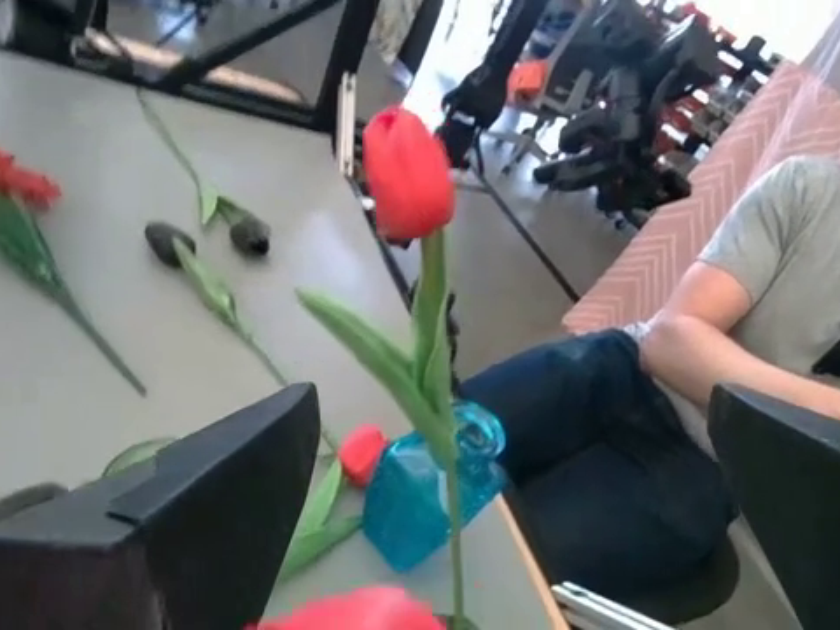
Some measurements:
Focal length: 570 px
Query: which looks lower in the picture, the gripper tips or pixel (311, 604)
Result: pixel (311, 604)
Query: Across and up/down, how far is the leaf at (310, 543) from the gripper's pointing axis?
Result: 113 mm to the left, 210 mm down
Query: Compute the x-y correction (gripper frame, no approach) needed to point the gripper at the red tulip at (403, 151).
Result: 32 mm to the left, 43 mm up
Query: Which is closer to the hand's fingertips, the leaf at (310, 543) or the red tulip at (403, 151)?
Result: the red tulip
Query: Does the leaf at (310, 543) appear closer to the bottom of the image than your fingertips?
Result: yes
